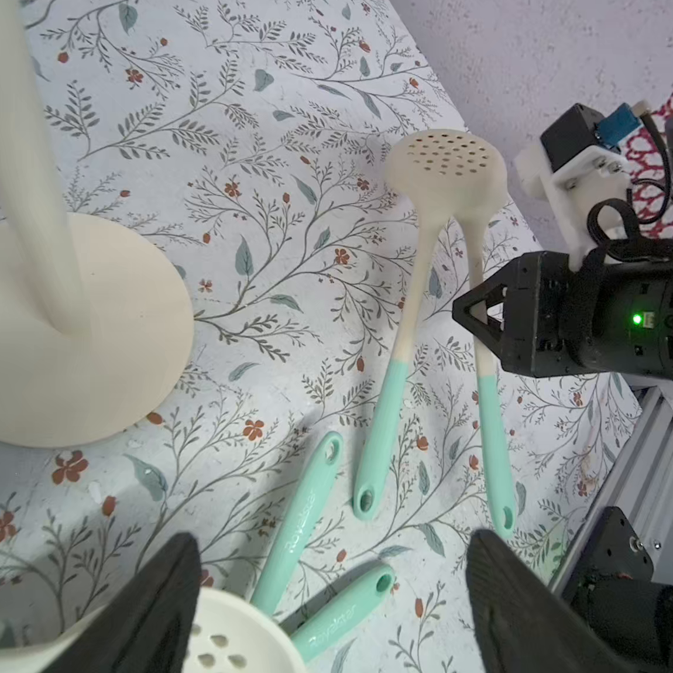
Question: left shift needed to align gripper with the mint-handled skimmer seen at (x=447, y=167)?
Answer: no

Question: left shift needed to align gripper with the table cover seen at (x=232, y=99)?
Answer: yes

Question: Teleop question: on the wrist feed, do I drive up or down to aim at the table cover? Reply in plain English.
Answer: Judging by the wrist camera, the tool tip reaches alignment with the table cover by moving up.

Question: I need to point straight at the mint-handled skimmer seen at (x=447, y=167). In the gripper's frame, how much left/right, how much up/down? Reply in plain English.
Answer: The sideways and vertical offset from the gripper's axis to the mint-handled skimmer seen at (x=447, y=167) is 8.6 centimetres right and 5.3 centimetres up.

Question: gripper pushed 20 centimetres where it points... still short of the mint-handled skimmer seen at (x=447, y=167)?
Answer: yes

